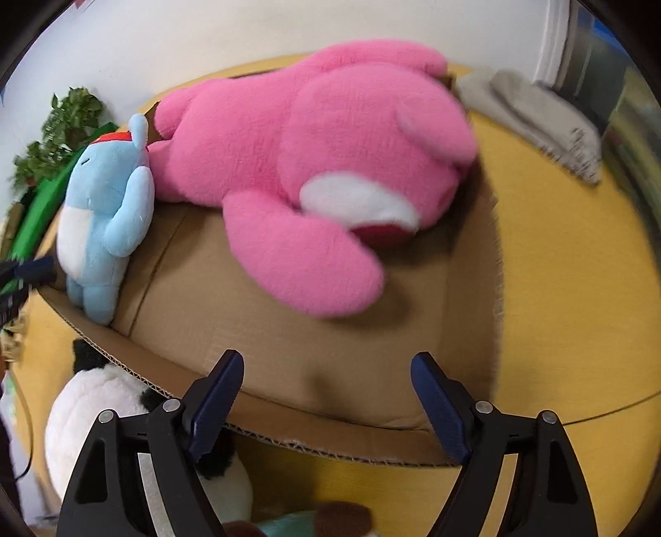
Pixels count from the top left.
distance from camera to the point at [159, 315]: 18.9 centimeters.
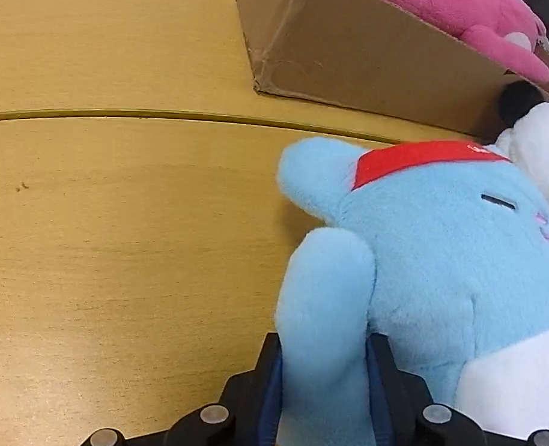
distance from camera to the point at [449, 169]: 11.5 centimeters.
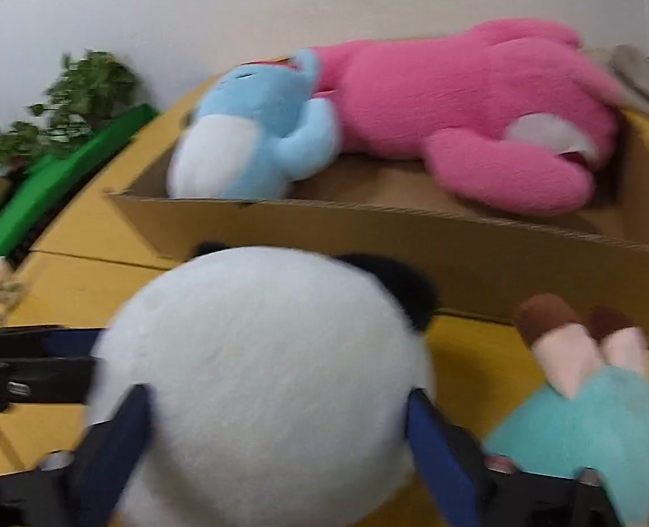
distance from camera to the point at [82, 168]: 91.5 centimeters.
